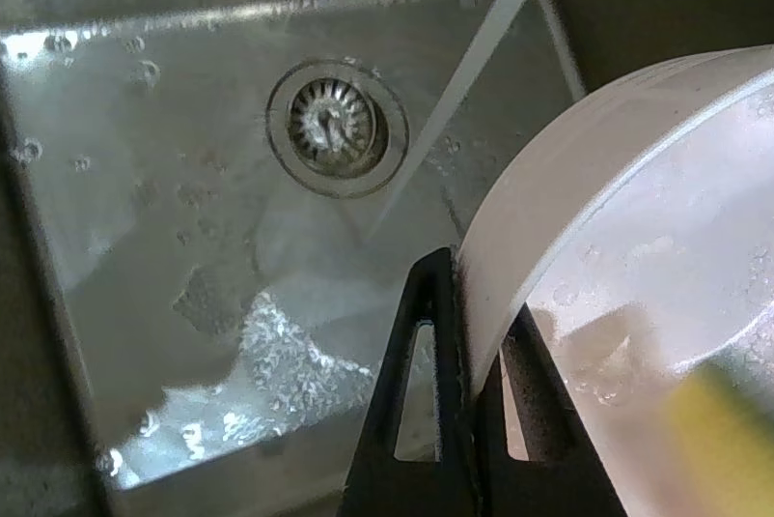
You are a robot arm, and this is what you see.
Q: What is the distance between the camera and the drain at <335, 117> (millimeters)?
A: 518 mm
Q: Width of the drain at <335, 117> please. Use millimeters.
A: 118 mm
